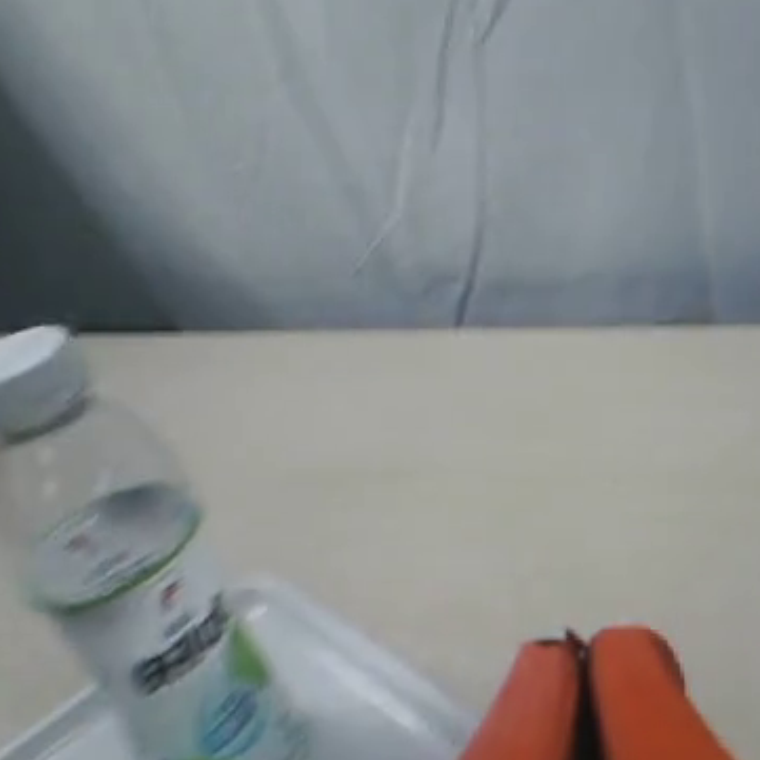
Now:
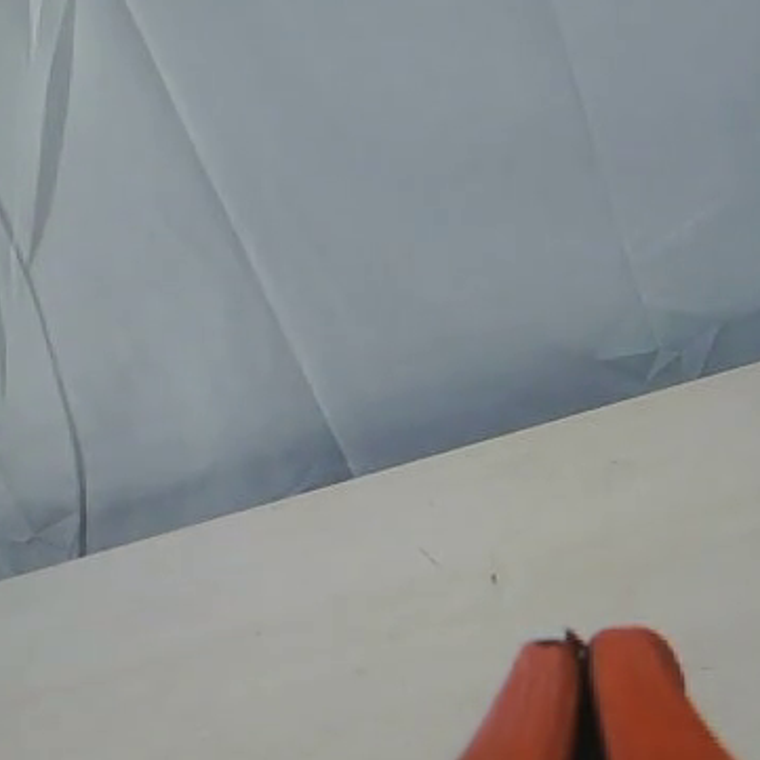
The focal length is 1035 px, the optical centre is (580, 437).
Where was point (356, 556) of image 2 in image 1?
[720, 426]
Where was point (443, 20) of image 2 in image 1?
out of view
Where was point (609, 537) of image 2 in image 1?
out of view
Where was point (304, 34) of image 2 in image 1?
out of view
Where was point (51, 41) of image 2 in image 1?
out of view
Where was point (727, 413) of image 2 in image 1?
out of view
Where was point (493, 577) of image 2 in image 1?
out of view
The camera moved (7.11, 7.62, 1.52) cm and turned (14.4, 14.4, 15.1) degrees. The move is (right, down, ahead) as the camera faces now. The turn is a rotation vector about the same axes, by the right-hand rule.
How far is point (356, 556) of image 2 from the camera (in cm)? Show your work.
Same point in image 1: (720, 426)
Lens distortion: small
Corrected for the turn = (720, 426) rotated by (-14.4, -14.4, -15.1) degrees = (488, 686)
Shift in x = 488 - 356 = 132 px
Pixels from centre = 488 - 580 = -92 px
Depth = (focal length * move right - pixels from centre * move ahead) / shift = (1035 * 7.11 - (-92) * 1.52) / 132 = (7358.85 - (-139.84)) / 132 = 7498.69 / 132 = 56.8 cm
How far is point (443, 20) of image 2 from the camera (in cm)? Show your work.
Same point in image 1: out of view, so can't triangulate
Estimated depth ≈ 61.6 cm
